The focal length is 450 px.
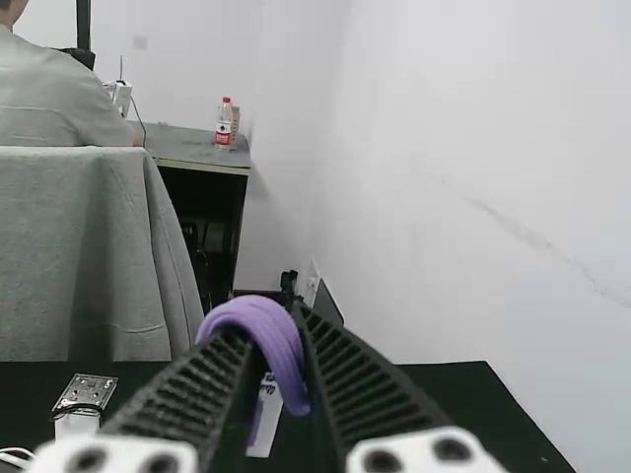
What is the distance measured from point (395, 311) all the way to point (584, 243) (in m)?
0.525

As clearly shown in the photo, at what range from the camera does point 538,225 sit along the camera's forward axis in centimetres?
67.0

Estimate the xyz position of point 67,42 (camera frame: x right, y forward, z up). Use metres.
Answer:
(-0.931, 1.726, 0.732)

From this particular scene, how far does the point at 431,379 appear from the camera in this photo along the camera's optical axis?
65.3 cm

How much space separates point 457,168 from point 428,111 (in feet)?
0.658

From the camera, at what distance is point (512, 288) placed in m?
0.709

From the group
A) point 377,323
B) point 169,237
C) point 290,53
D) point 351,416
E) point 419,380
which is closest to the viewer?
point 351,416

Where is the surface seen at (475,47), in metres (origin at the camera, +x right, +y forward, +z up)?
(0.324, 0.870, 0.359)

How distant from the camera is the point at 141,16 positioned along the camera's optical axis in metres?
1.765

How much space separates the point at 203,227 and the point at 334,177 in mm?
727

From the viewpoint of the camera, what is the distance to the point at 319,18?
1654 millimetres

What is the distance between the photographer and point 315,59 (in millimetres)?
1701

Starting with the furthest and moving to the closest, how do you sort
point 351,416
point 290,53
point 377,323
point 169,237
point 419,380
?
point 290,53
point 377,323
point 169,237
point 419,380
point 351,416

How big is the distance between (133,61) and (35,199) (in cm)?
136.6

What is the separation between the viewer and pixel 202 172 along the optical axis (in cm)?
186.3

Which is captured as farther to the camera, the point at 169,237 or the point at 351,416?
the point at 169,237

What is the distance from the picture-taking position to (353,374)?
0.097 metres

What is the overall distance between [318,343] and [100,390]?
1.122ft

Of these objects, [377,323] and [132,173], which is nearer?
[132,173]

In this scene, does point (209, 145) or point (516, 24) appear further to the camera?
point (209, 145)

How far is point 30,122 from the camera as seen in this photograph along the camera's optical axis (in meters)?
0.817

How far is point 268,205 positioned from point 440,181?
103.9 centimetres

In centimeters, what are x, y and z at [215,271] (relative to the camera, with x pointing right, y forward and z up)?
(-43.7, 208.0, -18.3)
